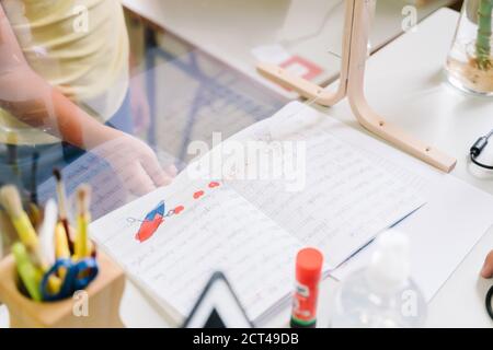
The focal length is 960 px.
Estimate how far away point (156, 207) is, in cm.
119.3
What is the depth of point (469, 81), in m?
1.453
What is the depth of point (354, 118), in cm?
139.4
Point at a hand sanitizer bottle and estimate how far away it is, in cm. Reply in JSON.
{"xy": [381, 290], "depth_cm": 94.9}
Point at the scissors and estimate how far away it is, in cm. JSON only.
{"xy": [70, 278], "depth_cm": 91.3}
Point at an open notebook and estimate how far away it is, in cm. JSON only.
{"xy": [255, 217], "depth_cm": 118.5}
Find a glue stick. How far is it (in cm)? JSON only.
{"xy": [307, 288], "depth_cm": 99.9}
